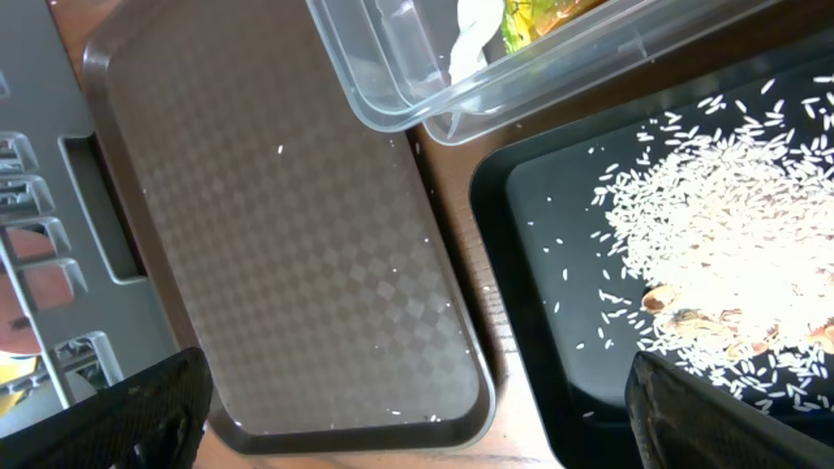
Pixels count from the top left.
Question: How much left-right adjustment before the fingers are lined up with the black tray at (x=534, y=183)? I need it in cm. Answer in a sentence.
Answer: To be in line with the black tray at (x=534, y=183), the fingertips should slide 6.8 centimeters to the right.

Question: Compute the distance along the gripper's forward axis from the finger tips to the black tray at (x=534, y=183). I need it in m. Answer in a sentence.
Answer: Looking down the gripper's axis, the fingertips are behind the black tray at (x=534, y=183) by 0.159 meters.

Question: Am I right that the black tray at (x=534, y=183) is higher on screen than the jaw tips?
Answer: Yes.

